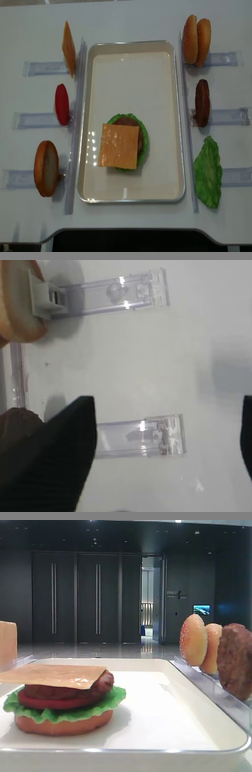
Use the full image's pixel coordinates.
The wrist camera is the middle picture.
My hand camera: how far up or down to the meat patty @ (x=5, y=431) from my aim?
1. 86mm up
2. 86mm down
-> 2
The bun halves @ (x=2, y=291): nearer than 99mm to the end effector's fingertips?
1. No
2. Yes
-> 1
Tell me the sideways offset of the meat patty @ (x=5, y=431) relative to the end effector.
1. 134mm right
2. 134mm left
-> 2
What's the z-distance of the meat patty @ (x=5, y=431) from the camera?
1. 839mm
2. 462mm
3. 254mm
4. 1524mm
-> 3
